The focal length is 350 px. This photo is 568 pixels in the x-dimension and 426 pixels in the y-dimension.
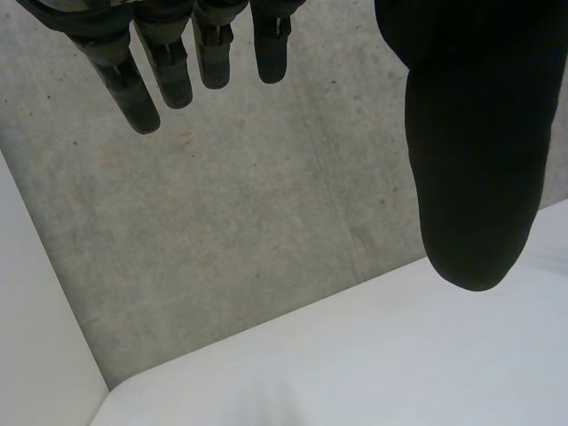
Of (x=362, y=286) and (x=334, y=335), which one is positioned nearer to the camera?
(x=334, y=335)

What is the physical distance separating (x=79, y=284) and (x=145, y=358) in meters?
0.201

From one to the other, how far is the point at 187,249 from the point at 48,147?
323mm

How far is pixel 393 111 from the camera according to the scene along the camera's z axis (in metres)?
0.748

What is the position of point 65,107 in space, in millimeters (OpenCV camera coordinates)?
(-414, -204, 651)

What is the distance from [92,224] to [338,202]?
496 mm

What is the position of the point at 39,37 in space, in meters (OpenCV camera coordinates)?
(-0.452, -0.329, 0.636)

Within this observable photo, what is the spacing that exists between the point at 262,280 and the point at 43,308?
0.393 meters

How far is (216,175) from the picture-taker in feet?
2.303

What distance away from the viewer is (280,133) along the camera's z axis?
715mm

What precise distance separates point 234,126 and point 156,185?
0.194 m

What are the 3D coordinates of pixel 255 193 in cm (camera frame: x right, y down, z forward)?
(-6.1, -4.5, 71.7)

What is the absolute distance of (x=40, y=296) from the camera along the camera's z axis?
1.954 ft

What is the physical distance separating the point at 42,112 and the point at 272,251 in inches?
20.18

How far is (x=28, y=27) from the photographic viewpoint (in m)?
0.633

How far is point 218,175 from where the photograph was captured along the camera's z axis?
703 mm

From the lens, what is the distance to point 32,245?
0.625 metres

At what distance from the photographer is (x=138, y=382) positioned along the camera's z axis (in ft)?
2.209

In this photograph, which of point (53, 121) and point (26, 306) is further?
point (53, 121)

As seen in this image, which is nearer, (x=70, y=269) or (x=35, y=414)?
(x=35, y=414)

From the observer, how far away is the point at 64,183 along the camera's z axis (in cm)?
66.2
